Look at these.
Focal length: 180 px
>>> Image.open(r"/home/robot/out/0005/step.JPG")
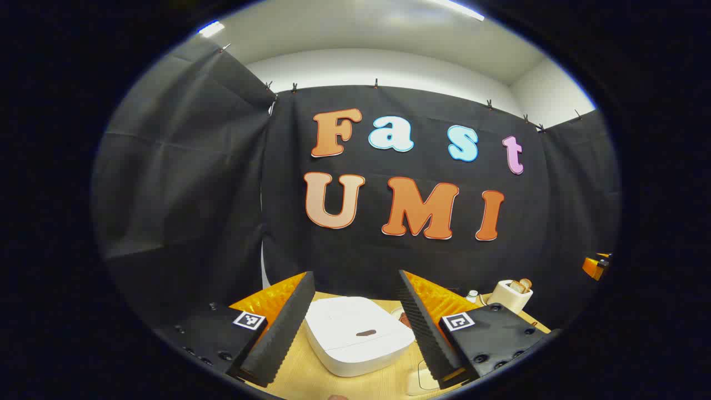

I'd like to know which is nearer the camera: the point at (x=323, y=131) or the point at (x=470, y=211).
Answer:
the point at (x=470, y=211)
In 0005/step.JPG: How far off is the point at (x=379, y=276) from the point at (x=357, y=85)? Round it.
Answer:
1.26 metres
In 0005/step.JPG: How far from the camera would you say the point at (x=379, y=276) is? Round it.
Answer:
0.84 metres
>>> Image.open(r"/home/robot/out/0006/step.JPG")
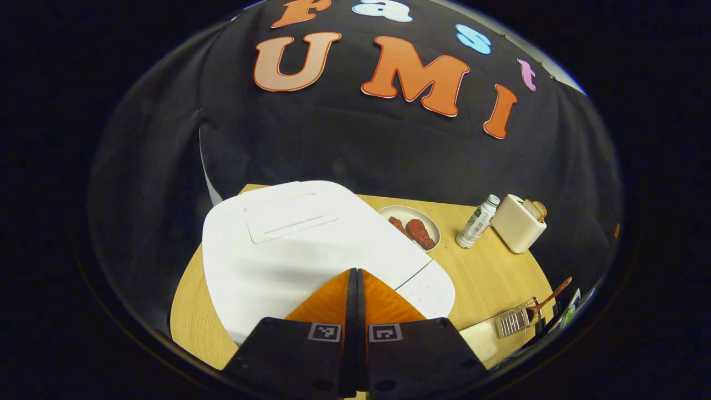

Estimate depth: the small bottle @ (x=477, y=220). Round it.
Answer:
0.40 metres
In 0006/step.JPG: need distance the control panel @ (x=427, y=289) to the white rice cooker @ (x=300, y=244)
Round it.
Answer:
0.14 metres
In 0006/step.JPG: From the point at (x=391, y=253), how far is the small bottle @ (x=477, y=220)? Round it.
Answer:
0.36 metres
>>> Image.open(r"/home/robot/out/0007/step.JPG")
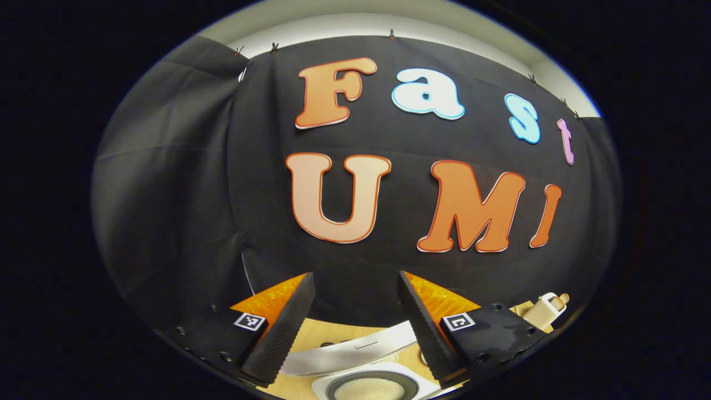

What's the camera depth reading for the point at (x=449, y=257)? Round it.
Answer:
0.49 metres
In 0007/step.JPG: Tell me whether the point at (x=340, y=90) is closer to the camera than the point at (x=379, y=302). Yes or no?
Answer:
yes
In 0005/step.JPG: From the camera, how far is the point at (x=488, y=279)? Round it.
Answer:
0.73 metres
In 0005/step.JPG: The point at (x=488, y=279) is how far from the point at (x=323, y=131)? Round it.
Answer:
1.36 metres
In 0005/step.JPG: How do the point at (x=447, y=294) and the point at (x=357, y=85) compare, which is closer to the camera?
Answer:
the point at (x=447, y=294)
